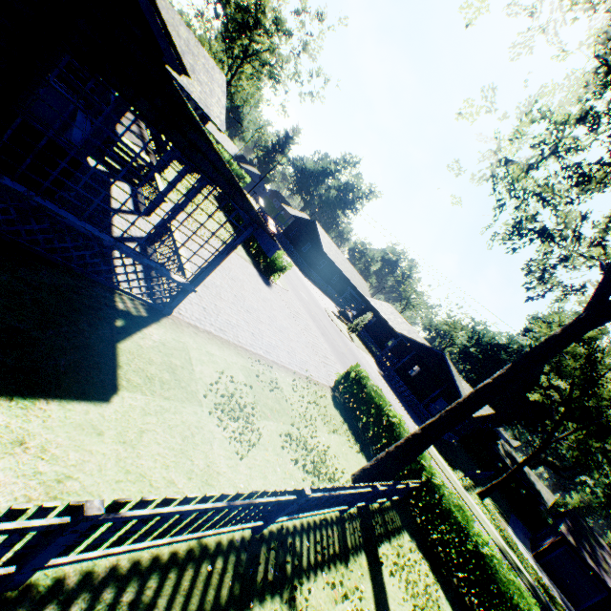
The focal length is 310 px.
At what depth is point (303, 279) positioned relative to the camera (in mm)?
39344

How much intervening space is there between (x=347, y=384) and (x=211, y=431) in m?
9.65

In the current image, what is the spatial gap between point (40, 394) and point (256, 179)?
82.8 meters

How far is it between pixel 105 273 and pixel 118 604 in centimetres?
594

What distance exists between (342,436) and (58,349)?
391 inches

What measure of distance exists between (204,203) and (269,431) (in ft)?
64.7

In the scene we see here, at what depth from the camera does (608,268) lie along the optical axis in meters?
8.50

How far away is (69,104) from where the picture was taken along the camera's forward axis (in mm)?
8094

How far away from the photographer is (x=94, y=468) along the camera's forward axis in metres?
4.14

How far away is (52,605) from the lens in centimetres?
298

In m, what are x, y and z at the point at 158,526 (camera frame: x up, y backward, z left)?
(-2.59, -3.59, 1.73)

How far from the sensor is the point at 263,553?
17.4 ft

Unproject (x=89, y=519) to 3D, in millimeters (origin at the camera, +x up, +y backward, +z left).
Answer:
(-1848, -2635, 1865)

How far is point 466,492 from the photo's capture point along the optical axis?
23875 millimetres

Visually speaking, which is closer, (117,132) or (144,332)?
(144,332)

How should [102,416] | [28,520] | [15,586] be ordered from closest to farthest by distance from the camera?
[28,520], [15,586], [102,416]

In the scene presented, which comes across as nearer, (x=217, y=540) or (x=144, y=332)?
(x=217, y=540)

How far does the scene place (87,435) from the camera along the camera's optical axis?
14.3 feet

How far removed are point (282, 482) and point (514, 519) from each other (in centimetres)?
4363

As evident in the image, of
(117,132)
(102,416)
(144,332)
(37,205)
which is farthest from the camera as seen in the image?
(117,132)

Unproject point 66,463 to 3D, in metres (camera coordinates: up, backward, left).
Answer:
(-2.03, -3.92, 3.07)

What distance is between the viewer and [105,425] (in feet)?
15.4

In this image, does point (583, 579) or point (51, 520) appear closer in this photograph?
point (51, 520)
